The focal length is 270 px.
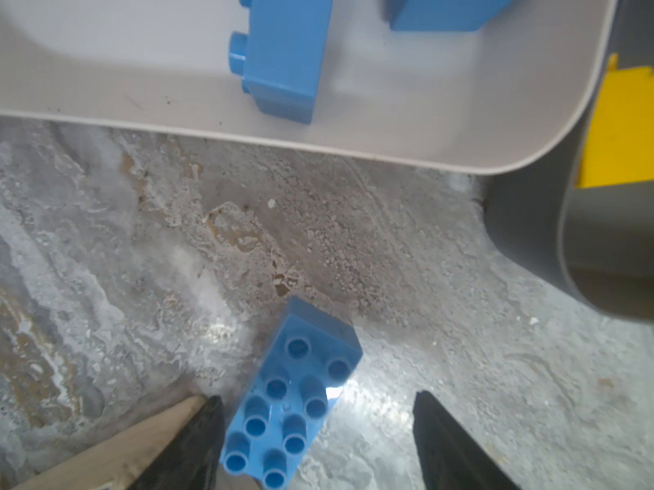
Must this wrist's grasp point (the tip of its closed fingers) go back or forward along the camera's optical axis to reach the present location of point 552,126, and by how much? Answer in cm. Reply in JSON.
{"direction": "back", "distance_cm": 1.9}

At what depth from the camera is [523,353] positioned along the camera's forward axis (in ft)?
0.42

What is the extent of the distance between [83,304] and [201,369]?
0.174ft

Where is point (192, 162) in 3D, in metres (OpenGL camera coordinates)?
(-0.051, 0.029, -0.104)

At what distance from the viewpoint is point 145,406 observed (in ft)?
0.38

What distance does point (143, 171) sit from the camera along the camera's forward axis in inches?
4.05

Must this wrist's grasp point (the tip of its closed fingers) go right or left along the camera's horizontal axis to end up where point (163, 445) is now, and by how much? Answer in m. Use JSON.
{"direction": "left", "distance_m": 0.056}

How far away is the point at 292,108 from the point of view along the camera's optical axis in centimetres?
8.7

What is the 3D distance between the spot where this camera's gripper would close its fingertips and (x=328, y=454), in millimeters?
54

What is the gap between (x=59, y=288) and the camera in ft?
0.35

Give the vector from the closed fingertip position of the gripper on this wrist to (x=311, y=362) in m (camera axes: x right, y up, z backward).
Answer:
(-0.002, 0.014, -0.005)

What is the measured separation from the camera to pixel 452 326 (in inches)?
4.86

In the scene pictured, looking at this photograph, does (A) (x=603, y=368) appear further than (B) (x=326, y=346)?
Yes

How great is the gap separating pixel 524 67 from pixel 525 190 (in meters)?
0.03

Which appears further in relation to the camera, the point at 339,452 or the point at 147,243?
the point at 339,452

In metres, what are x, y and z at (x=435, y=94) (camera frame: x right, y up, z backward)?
(0.040, 0.052, -0.104)

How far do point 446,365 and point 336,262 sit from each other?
69 mm

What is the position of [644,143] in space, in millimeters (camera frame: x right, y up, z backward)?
(91, 27, -82)

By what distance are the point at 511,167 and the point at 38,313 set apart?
0.17 metres

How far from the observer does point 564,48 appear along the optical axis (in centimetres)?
7.5

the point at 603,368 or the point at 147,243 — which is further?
the point at 603,368

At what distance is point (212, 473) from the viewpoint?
0.264ft

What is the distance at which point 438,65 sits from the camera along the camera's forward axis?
103 millimetres

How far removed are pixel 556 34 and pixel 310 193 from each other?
8.3 centimetres

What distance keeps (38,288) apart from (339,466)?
14.9 centimetres
